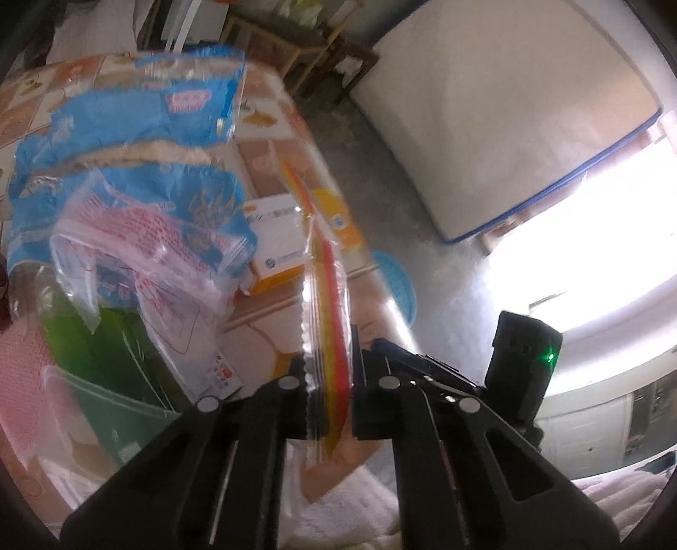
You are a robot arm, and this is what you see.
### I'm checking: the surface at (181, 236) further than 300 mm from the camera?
No

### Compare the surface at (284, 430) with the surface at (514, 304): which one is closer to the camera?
The surface at (284, 430)

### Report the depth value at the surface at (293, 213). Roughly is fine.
221 mm

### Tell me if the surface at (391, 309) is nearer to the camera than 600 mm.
Yes

